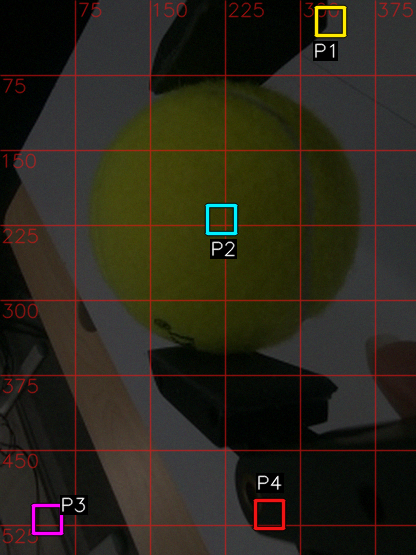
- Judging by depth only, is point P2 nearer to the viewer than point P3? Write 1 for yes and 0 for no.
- 1
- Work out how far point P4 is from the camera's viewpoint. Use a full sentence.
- The camera sees point P4 at a depth of 7 cm.
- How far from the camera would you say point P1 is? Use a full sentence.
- The scene depth at point P1 is 24 cm.
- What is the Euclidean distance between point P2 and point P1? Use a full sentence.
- As the crow flies, point P2 to point P1 is 24 cm.
